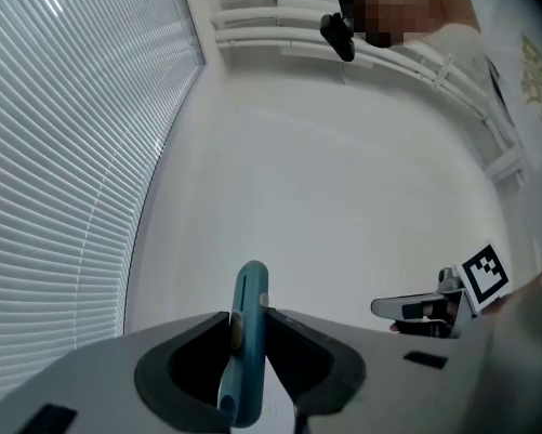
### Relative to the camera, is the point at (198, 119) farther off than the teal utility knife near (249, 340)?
Yes

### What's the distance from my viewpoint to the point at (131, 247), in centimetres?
About 38 cm.

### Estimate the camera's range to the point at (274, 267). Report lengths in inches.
Around 26 in.

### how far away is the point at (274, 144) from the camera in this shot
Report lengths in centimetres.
88 cm from the camera.

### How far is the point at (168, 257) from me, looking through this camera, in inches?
The depth is 22 in.

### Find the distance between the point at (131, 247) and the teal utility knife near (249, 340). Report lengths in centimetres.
Around 50 cm, point to point.

